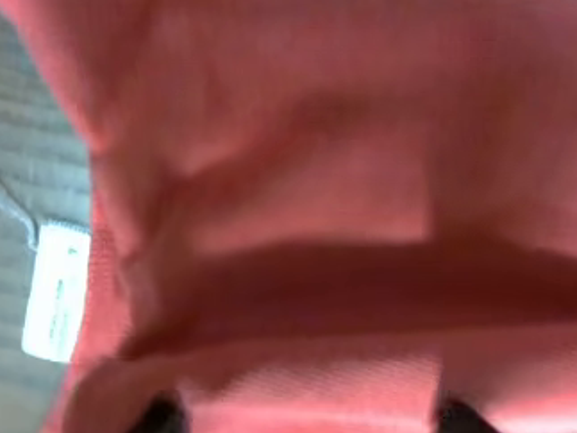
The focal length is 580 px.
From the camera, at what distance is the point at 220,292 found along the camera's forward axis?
0.349 ft

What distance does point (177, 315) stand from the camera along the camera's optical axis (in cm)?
10.8

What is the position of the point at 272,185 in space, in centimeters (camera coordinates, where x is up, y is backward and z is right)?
(0.5, -10.1, -0.3)

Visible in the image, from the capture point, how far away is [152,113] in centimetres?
10.0

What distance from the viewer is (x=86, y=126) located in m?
0.10

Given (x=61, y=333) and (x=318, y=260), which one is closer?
(x=318, y=260)

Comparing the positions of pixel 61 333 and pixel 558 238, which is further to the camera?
pixel 61 333

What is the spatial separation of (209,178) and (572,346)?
2.84 inches

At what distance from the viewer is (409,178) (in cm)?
10.1

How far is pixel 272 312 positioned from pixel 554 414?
0.06 metres

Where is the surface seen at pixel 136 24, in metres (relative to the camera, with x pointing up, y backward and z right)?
(0.031, -0.096, -0.025)

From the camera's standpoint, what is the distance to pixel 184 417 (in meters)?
0.10

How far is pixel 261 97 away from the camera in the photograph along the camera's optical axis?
0.10 m

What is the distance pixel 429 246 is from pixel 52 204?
2.83 inches

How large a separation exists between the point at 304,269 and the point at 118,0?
5.5cm

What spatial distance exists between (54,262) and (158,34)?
5.2 centimetres

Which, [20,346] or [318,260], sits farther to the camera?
[20,346]

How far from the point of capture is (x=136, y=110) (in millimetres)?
101

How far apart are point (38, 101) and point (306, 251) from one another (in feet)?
0.18

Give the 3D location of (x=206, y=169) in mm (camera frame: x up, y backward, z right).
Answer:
(8, -102, -14)

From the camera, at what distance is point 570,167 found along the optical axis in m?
0.10
